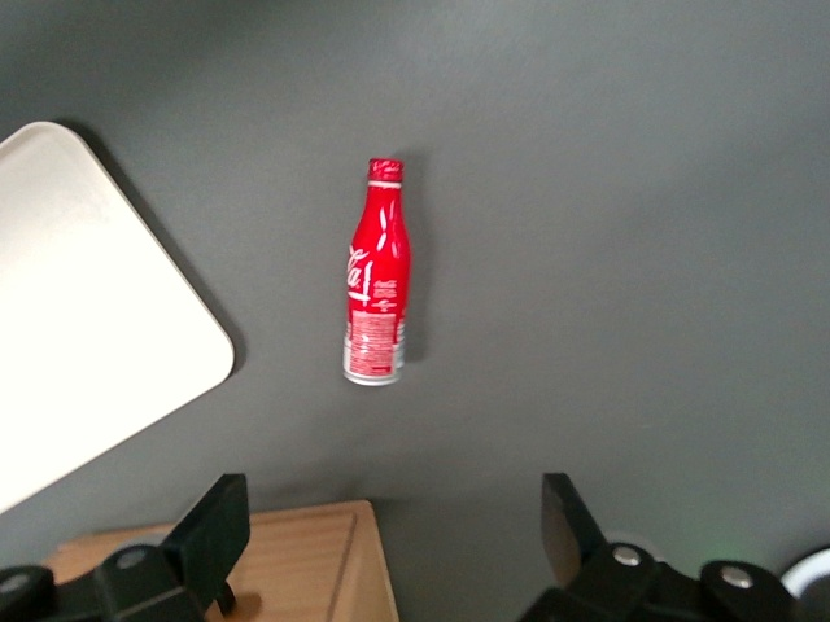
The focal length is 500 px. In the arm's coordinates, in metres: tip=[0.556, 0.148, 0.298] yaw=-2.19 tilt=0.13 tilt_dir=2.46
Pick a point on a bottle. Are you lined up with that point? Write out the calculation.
Bottle: at (374, 280)
Where the gripper would land: (414, 283)
Gap right in the image: about -0.030 m
Gap up in the image: about 0.013 m
Image right, in the arm's axes = (cos(yaw), sin(yaw)) = (cos(-2.19), sin(-2.19)) = (-0.580, -0.814)
Image up, in the arm's axes = (-sin(yaw), cos(yaw)) = (0.814, -0.580)
Move = gap right * image right + gap up * image up = -0.030 * (-0.580, -0.814) + 0.013 * (0.814, -0.580) = (0.028, 0.017) m
Target = tip + move = (0.556, 0.148) + (0.028, 0.017) = (0.584, 0.165) m
Distance to move = sqrt(0.028^2 + 0.017^2) = 0.033 m
Lined up (within 0.02 m)? 0.033 >= 0.02, so no
